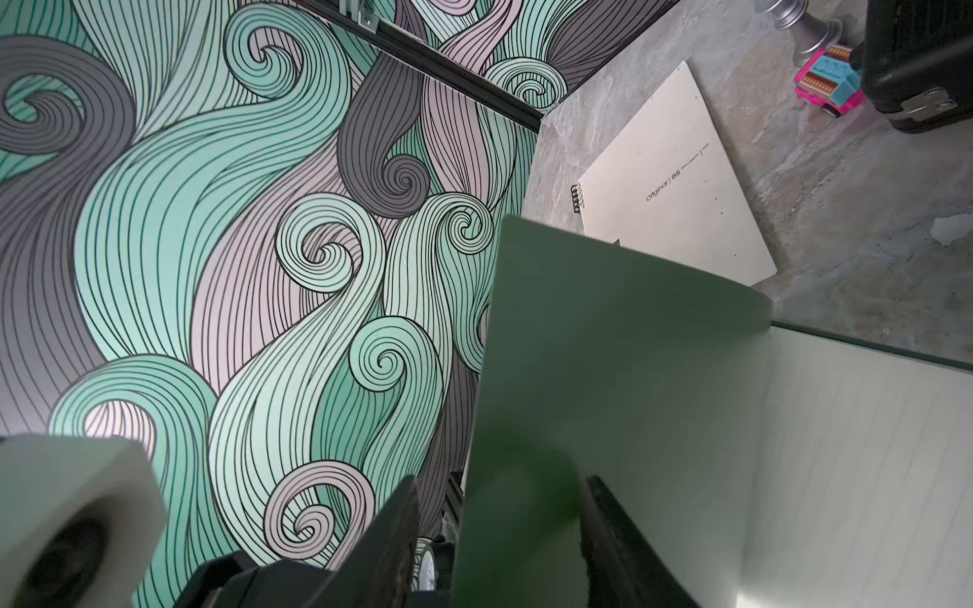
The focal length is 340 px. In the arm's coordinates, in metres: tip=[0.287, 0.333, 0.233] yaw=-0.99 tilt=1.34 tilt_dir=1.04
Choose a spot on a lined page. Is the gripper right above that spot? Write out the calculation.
Lined page: pixel (859, 530)
Where the gripper would land: (551, 500)
Offset right in the picture ≈ -0.007 m (measured parallel to the ground, though from here the point appears right of the landing spot)
Offset up in the picture ≈ -0.001 m
Picture right, in the arm's axes = (cos(yaw), sin(yaw)) = (cos(-0.99), sin(-0.99)) = (0.549, -0.836)
Picture up, in the arm's axes = (-sin(yaw), cos(yaw)) = (0.836, 0.549)
Move = offset right × picture right + offset up × picture up = -0.007 × (0.549, -0.836) + (-0.001) × (0.836, 0.549) = (-0.005, 0.005) m
Goal = tip + move = (0.287, 0.333) + (-0.005, 0.005) = (0.282, 0.338) m
Length of the move = √((-0.005)² + 0.005²) = 0.007 m
Lined up (within 0.02 m)? 0.007 < 0.02, so yes
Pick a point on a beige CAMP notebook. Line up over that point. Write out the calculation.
Beige CAMP notebook: pixel (657, 197)
Where the gripper would land: (551, 500)
Offset right in the picture ≈ -0.043 m (measured parallel to the ground, though from here the point appears right of the landing spot)
Offset up in the picture ≈ 0.285 m
Picture right, in the arm's axes = (cos(yaw), sin(yaw)) = (cos(-0.99), sin(-0.99)) = (0.549, -0.836)
Picture up, in the arm's axes = (-sin(yaw), cos(yaw)) = (0.836, 0.549)
Move = offset right × picture right + offset up × picture up = -0.043 × (0.549, -0.836) + 0.285 × (0.836, 0.549) = (0.215, 0.192) m
Goal = tip + move = (0.287, 0.333) + (0.215, 0.192) = (0.502, 0.525) m
Length of the move = √(0.215² + 0.192²) = 0.288 m
Lined up already (within 0.02 m)? 0.288 ≥ 0.02, so no
